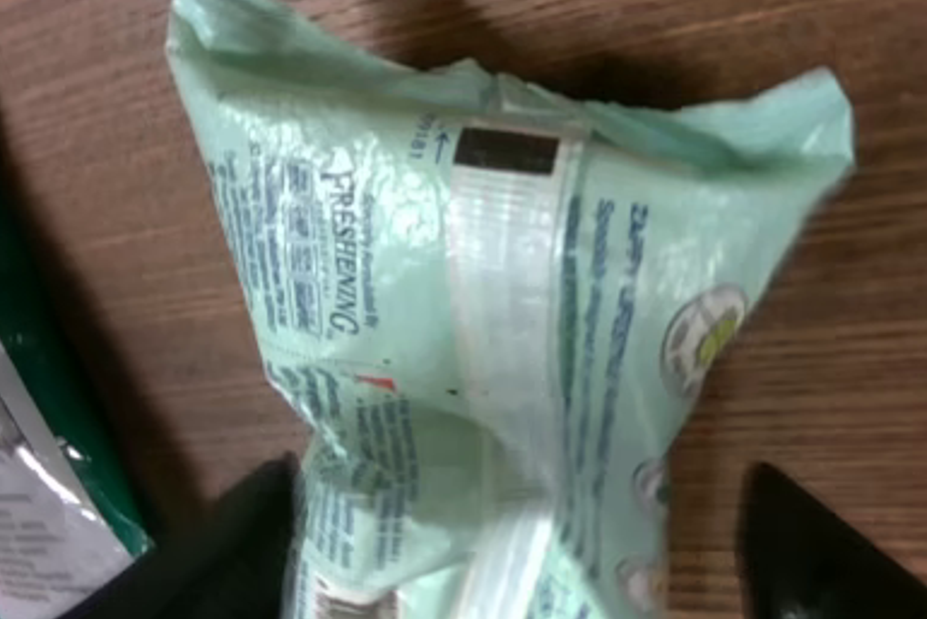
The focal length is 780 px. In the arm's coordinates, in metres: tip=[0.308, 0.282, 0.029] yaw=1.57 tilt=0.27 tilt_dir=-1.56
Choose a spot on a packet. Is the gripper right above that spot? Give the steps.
Packet: at (509, 242)
Going straight down, the gripper lands at: (517, 499)
Offset right in the picture: about -0.001 m
Offset up in the picture: about 0.036 m
Picture right, in the arm's axes = (cos(yaw), sin(yaw)) = (cos(1.57), sin(1.57)) = (0.001, 1.000)
Picture up, in the arm's axes = (-sin(yaw), cos(yaw)) = (-1.000, 0.001)
Move = offset right * picture right + offset up * picture up = -0.001 * (0.001, 1.000) + 0.036 * (-1.000, 0.001) = (-0.036, -0.001) m
New position = tip + move = (0.308, 0.282) + (-0.036, -0.001) = (0.272, 0.281) m
Distance to move = sqrt((-0.036)^2 + (-0.001)^2) = 0.036 m
Lined up (within 0.02 m)? 0.036 >= 0.02, so no
